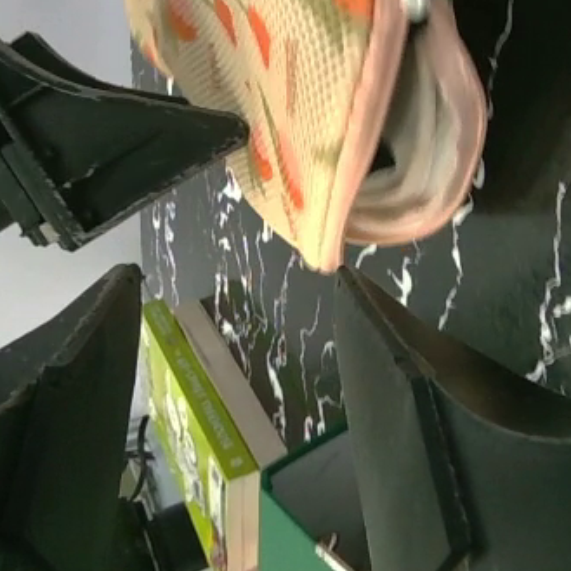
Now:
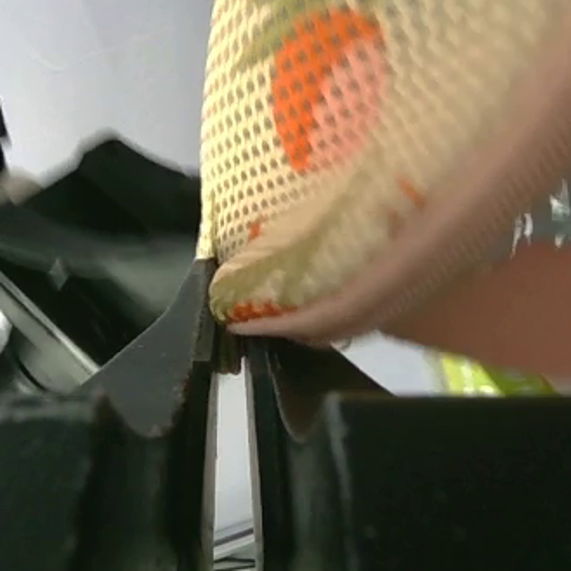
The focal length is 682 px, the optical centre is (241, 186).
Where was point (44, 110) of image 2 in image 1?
out of view
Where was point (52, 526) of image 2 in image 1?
on the gripper
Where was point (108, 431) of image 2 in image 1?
on the gripper
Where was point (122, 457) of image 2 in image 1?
on the gripper
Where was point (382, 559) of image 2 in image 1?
on the gripper
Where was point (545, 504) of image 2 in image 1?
on the gripper
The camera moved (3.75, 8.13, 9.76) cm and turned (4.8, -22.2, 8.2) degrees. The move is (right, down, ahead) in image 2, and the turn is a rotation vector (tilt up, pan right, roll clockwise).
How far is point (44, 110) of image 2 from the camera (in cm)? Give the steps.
Same point in image 1: out of view, so can't triangulate
Estimated depth ≈ 58.0 cm
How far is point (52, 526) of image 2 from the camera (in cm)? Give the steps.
Same point in image 1: it moves with the camera, so can't triangulate
Estimated depth ≈ 3.7 cm
